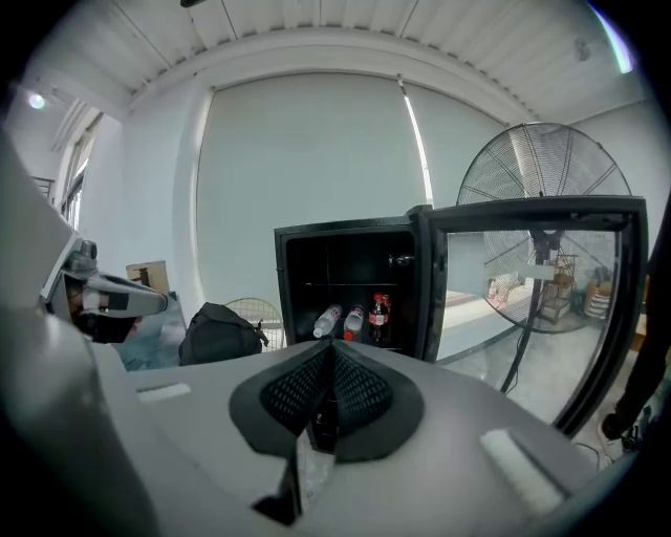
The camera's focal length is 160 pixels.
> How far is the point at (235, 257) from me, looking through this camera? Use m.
1.016 metres
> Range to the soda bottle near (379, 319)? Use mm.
493 millimetres
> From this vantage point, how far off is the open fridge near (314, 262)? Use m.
0.585 metres
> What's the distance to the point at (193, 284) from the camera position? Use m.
0.952 metres
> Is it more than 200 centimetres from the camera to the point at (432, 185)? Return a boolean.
false
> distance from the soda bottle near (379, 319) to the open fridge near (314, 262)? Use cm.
30.4 centimetres
